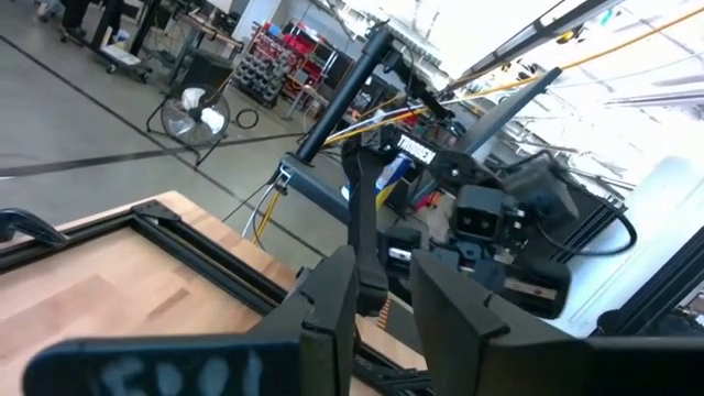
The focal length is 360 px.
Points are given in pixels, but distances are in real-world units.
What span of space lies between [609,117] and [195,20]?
15.571 ft

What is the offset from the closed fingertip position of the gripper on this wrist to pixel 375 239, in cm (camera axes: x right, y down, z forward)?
(2.4, 4.4, 48.0)

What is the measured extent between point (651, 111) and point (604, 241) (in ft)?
4.75

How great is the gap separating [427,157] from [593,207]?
3779 millimetres

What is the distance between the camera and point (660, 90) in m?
3.38

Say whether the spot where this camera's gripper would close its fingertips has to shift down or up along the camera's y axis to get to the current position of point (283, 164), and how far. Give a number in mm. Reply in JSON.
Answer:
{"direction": "up", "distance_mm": 114}

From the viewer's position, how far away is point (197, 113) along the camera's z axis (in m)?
2.92

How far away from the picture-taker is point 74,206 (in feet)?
5.76

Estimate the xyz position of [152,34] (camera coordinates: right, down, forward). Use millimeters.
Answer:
(-2216, -1821, 3853)

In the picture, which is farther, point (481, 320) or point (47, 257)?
point (47, 257)

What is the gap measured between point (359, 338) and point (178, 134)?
112.49 inches

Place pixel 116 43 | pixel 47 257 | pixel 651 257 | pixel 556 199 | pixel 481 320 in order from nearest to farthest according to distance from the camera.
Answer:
pixel 481 320 < pixel 556 199 < pixel 47 257 < pixel 651 257 < pixel 116 43

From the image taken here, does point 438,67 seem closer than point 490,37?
No

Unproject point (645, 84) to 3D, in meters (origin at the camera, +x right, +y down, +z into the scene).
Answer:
(2.927, -1.182, 3.554)

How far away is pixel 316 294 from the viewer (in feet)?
0.24

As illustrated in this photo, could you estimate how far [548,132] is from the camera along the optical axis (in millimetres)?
4377

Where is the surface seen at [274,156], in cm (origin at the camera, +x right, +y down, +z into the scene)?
(-94.3, -52.1, 416.8)

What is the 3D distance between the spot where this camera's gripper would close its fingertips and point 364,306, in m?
0.45

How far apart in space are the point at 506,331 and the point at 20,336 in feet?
1.56

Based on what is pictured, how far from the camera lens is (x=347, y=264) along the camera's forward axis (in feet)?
0.30

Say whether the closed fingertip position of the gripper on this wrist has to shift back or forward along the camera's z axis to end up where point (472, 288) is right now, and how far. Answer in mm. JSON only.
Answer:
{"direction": "back", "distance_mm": 32}

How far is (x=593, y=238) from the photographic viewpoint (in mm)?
3561

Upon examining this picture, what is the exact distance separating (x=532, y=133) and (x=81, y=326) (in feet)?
16.17

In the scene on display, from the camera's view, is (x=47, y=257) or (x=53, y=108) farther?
(x=53, y=108)

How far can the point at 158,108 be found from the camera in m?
3.08

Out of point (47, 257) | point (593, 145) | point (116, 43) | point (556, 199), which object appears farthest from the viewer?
point (593, 145)

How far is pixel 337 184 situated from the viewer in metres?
0.95
